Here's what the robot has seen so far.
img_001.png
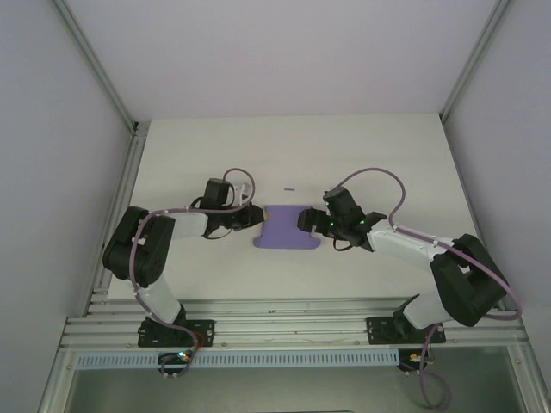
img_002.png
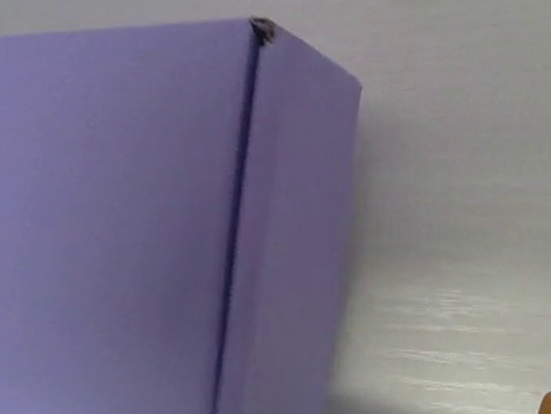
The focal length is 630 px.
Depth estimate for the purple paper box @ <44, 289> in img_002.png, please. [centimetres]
12.5cm.
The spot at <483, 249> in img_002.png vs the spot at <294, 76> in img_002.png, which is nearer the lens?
The spot at <294, 76> in img_002.png.
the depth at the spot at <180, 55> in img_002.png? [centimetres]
10.8cm.
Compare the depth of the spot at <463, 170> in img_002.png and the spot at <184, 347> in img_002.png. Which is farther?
The spot at <463, 170> in img_002.png.
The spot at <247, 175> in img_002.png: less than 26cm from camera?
Yes.
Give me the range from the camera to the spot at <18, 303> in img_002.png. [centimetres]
12.9cm.
